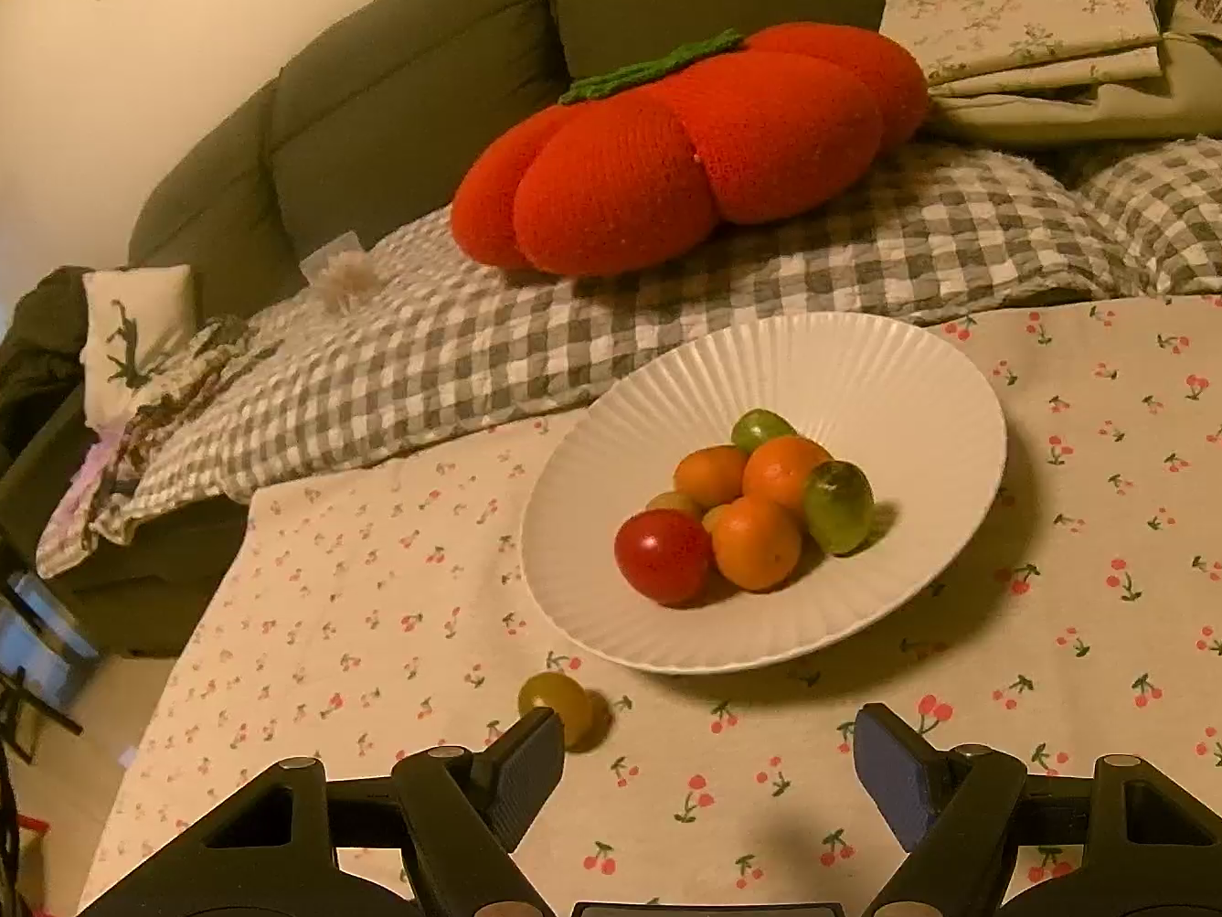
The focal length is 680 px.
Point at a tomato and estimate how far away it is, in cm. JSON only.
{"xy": [661, 548], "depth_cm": 25.4}
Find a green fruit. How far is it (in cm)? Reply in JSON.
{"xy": [838, 503], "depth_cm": 24.5}
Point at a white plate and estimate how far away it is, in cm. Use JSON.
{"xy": [879, 391], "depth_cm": 30.5}
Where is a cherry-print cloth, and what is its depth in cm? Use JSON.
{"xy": [1199, 577], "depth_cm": 21.3}
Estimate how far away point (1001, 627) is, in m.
0.23
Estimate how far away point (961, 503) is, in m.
0.23
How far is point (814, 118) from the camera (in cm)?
33.0
